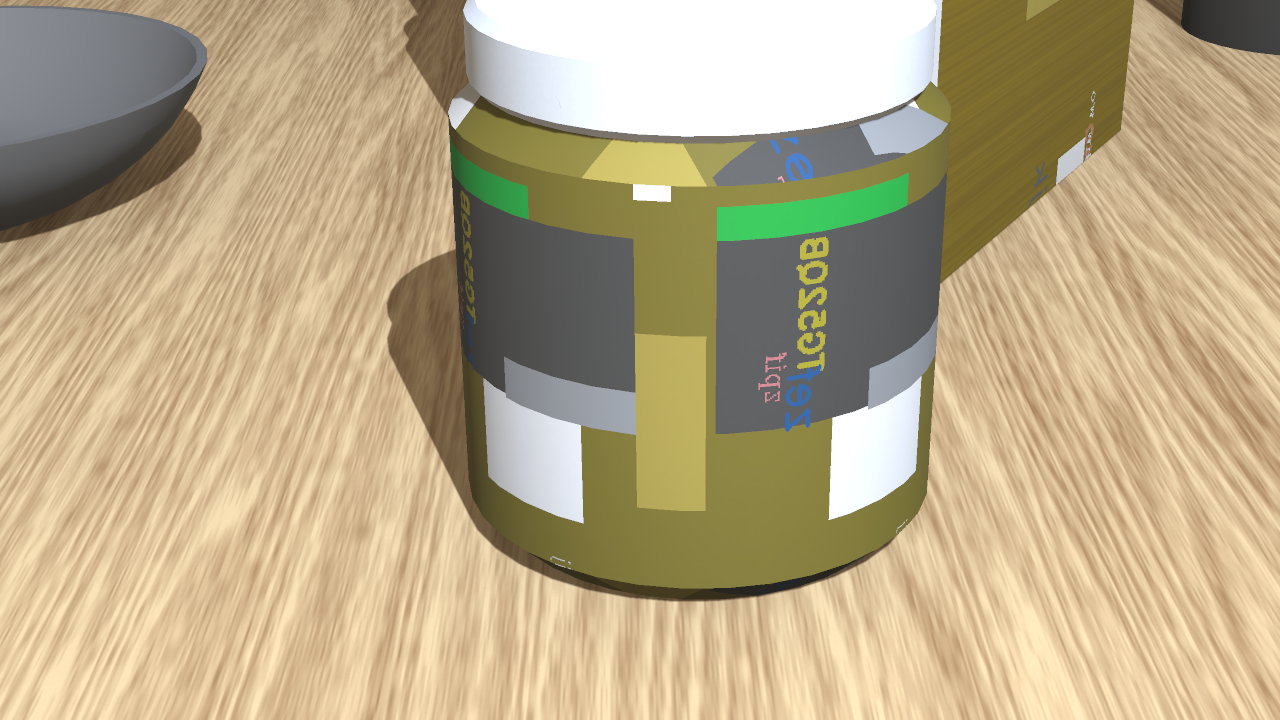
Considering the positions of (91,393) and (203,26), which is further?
(203,26)

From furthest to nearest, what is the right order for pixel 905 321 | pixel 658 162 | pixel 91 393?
pixel 91 393 → pixel 905 321 → pixel 658 162

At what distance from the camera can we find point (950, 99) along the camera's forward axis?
431 mm

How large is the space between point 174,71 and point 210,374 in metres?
0.158

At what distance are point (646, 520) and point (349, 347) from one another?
13.5 centimetres

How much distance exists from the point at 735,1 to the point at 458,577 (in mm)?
113

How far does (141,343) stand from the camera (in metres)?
0.425

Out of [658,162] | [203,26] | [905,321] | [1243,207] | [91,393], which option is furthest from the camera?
[203,26]

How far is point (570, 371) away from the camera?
0.304m

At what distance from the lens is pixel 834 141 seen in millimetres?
291

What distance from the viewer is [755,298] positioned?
0.292m

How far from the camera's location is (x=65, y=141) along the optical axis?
45.5 centimetres

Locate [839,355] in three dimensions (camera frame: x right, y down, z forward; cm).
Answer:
(3.3, -0.1, 30.3)

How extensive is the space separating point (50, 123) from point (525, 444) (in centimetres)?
29.9

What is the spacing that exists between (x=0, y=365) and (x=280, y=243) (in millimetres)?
91

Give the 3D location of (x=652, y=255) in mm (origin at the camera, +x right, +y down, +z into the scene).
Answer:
(2, -17, 290)

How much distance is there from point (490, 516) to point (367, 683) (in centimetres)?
4.6

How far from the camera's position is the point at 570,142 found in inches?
11.48

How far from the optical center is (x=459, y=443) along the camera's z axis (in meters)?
0.378

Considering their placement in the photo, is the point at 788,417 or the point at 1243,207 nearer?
the point at 788,417

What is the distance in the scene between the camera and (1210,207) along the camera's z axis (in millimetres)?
501

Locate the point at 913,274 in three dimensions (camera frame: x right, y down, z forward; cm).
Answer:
(4.6, -1.4, 30.9)

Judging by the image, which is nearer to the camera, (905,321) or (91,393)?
(905,321)
